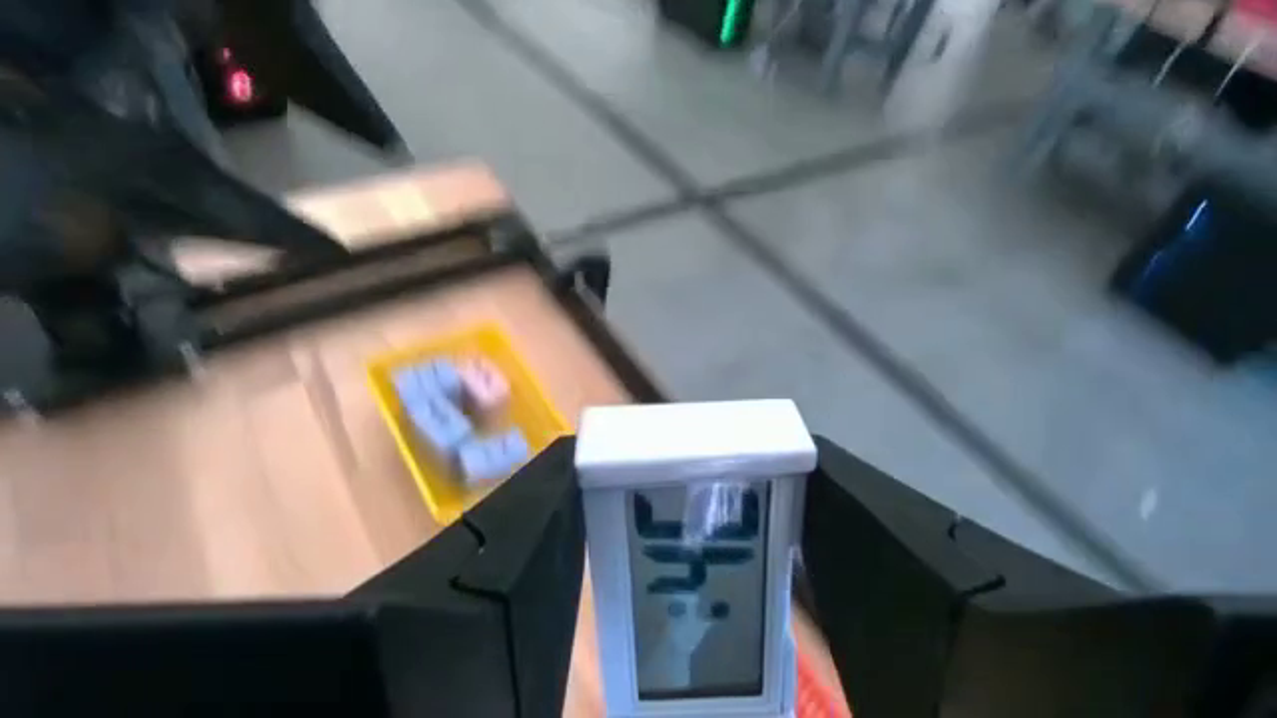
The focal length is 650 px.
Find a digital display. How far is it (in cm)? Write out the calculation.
Position in the image: (699, 575)
Opposite edges: (634, 594), (765, 588)
Size in the image = √((765 − 634)² + (594 − 588)²) = 131 px
Real size ≈ 2.0 cm
Distance from the camera = focal length × real size ÷ size in the image = 650 × 2.0 ÷ 131 = 9.9 cm
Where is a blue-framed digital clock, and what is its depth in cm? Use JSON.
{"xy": [693, 469], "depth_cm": 9.1}
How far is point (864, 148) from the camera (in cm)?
288.0
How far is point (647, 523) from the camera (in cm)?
9.4
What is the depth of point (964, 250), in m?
2.44
